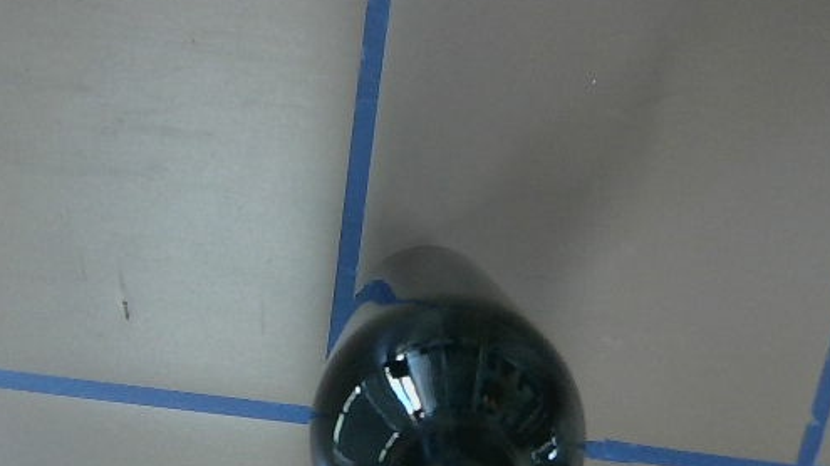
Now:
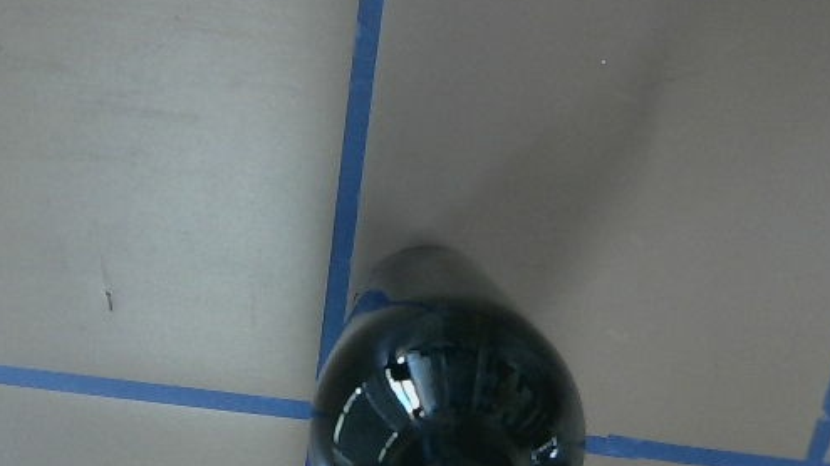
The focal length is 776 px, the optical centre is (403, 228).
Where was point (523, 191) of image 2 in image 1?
[520, 204]
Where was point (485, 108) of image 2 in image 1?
[483, 125]
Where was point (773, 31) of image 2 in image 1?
[754, 51]
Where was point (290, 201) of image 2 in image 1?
[299, 214]
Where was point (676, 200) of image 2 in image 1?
[665, 212]
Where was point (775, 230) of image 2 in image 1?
[760, 240]
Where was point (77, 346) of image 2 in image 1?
[95, 353]
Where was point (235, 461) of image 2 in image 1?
out of view
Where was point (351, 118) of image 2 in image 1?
[356, 134]
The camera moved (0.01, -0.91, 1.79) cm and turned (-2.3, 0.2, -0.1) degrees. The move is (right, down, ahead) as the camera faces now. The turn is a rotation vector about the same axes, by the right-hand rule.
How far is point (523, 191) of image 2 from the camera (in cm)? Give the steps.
Same point in image 1: (520, 204)
Lens distortion: small
With the camera's turn undone = (520, 204) rotated by (2.3, -0.2, 0.1) degrees = (518, 173)
Parallax in y = 173 - 191 = -18 px
Pixels from centre = 173 - 228 = -55 px
Depth = (focal length * move down - pixels from centre * move ahead) / parallax = (776 * (-0.91) - (-55) * 1.79) / (-18) = (-706.16 - (-98.45)) / (-18) = -607.71 / (-18) = 33.8 cm
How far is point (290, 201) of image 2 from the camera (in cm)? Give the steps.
Same point in image 1: (299, 214)
Lens distortion: small
With the camera's turn undone = (299, 214) rotated by (2.3, -0.2, 0.1) degrees = (296, 183)
Parallax in y = 183 - 201 = -18 px
Pixels from centre = 183 - 228 = -45 px
Depth = (focal length * move down - pixels from centre * move ahead) / parallax = (776 * (-0.91) - (-45) * 1.79) / (-18) = (-706.16 - (-80.55)) / (-18) = -625.61 / (-18) = 34.8 cm
